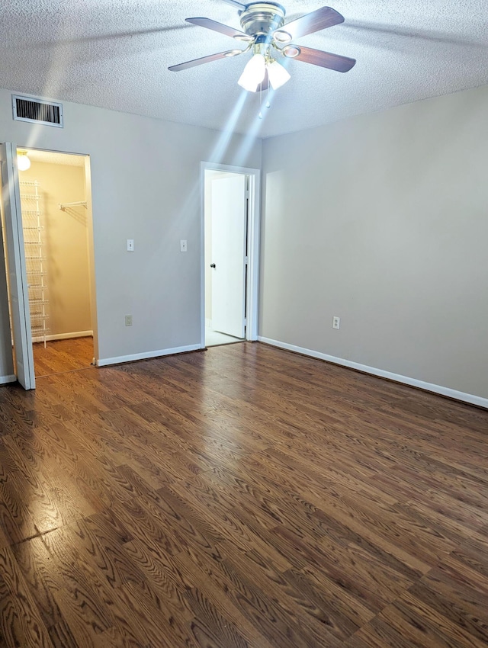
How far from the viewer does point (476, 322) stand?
3.34m

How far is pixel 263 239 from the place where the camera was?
5199 mm

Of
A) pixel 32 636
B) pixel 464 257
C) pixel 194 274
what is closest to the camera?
pixel 32 636

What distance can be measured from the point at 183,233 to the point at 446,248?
2.56 meters

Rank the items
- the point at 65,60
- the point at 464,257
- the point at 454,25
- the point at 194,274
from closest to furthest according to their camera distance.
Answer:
the point at 454,25 → the point at 65,60 → the point at 464,257 → the point at 194,274

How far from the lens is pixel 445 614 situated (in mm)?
1495

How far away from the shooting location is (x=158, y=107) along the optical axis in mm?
3834

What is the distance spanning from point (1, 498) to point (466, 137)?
382cm

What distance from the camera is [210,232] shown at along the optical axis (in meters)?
5.96

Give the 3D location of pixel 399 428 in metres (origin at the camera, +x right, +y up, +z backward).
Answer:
(1.07, -0.72, -2.99)

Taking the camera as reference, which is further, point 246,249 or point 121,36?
point 246,249

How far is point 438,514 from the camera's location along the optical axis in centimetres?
205

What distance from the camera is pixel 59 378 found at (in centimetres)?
391

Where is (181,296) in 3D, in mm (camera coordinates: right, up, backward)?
(-675, 294, -4711)

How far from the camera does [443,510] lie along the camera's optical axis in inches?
82.0

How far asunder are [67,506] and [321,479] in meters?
1.28

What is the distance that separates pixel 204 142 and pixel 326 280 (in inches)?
76.8

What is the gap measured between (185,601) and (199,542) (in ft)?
1.00

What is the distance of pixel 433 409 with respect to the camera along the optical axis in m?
3.31

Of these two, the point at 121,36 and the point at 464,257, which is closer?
the point at 121,36

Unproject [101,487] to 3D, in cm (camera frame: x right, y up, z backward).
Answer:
(-72, -83, -221)

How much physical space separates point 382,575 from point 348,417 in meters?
1.54
